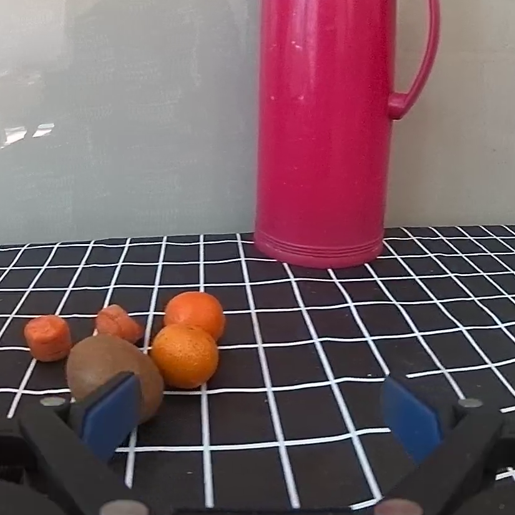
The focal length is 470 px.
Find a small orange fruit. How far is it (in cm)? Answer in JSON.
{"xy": [185, 353], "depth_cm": 25.3}
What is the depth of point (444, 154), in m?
0.532
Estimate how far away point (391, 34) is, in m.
0.371
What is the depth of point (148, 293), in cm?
37.5
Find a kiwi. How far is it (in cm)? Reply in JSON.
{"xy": [98, 359], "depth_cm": 22.2}
